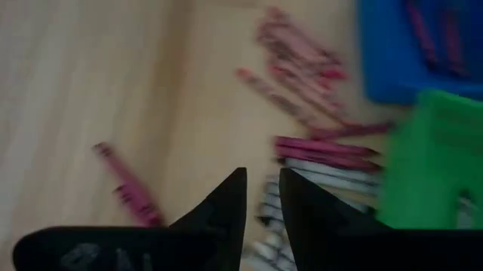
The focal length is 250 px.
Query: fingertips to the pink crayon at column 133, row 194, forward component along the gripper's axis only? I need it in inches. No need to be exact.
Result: 3 inches
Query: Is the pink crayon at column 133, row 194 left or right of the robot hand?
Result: Left
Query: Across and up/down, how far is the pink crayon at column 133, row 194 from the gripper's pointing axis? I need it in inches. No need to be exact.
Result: 4 inches to the left, 2 inches down
